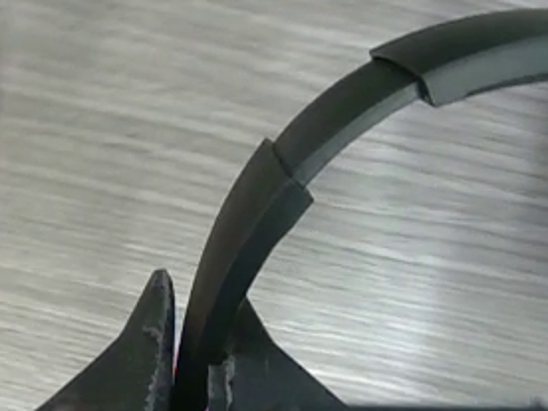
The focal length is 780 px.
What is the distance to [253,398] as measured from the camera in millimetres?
92

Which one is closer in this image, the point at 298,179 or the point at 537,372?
the point at 298,179

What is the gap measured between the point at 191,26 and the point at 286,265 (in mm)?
65

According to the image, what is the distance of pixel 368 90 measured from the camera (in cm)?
10.0

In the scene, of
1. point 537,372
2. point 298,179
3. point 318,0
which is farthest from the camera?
point 537,372

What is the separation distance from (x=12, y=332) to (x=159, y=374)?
117mm

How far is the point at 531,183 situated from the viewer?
20.5cm

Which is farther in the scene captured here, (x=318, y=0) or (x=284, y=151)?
(x=318, y=0)

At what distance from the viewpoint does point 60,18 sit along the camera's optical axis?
187mm

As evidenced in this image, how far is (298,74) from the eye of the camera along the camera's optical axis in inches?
7.68

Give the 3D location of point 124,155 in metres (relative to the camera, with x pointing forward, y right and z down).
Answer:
(0.195, -0.038, -0.013)

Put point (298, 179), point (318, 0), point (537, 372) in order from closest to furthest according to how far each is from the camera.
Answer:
point (298, 179) → point (318, 0) → point (537, 372)

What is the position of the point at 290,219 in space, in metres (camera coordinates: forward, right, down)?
(0.099, 0.002, 0.002)

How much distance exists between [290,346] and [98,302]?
2.06 inches

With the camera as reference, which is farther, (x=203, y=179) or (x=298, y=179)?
(x=203, y=179)

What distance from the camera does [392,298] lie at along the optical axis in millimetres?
209

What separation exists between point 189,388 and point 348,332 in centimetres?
11.2

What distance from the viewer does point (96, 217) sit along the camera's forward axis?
0.198 metres

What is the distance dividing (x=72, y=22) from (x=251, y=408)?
129 mm

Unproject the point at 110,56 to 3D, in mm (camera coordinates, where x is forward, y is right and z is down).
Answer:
(190, -41, -37)

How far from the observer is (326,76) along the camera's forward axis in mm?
196

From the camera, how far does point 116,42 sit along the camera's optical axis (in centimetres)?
19.0
